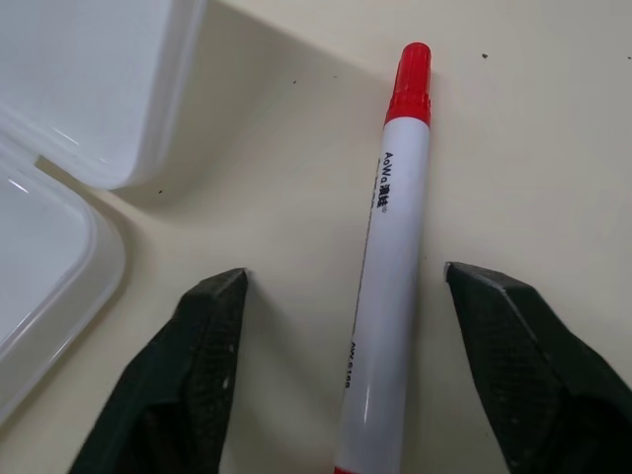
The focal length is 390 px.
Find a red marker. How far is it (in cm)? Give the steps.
Location: (392, 268)
Edges: (363, 256), (417, 262)
Span in the image = sqrt((417 - 363)^2 + (262 - 256)^2) = 54 px
Actual span ≈ 1.4 cm
Depth = focal length * actual span / span in the image = 390 * 1.4 / 54 = 10.1 cm
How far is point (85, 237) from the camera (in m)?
0.107
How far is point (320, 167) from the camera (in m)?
0.117
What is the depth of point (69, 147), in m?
0.107
